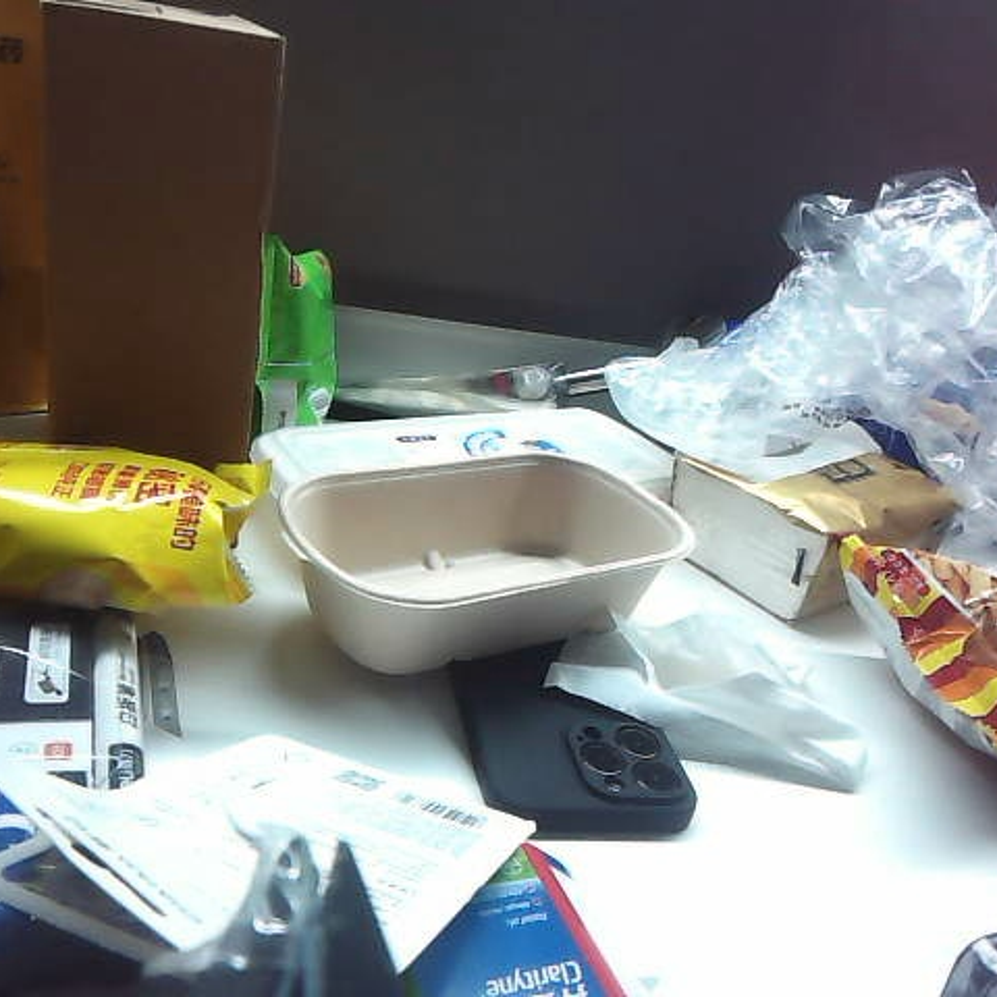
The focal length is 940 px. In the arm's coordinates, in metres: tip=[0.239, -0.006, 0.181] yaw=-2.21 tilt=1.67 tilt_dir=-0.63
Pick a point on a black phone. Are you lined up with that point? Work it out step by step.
Black phone: pixel (580, 752)
Where the gripper would land if it went straight down: below the picture
Offset right in the picture ~ 0.090 m
Offset up in the picture ~ 0.221 m
Picture right, in the arm's axes = (cos(yaw), sin(yaw)) = (cos(-2.21), sin(-2.21)) = (-0.597, -0.803)
Picture up, in the arm's axes = (-sin(yaw), cos(yaw)) = (0.803, -0.597)
Move = offset right * picture right + offset up * picture up = 0.090 * (-0.597, -0.803) + 0.221 * (0.803, -0.597) = (0.124, -0.204) m
Goal = tip + move = (0.239, -0.006) + (0.124, -0.204) = (0.363, -0.210) m
Length of the move = sqrt(0.124**2 + (-0.204)**2) = 0.239 m
Lined up (within 0.02 m)? 0.239 >= 0.02, so no
